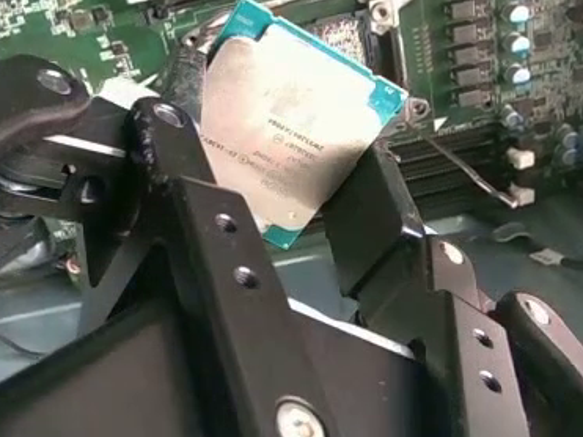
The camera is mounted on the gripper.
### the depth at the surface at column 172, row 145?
10.3 centimetres

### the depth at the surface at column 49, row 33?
25.8 centimetres

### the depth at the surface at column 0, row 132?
8.4 centimetres

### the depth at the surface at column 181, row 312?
7.8 centimetres

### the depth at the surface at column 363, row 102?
14.2 centimetres

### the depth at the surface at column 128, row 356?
6.9 centimetres

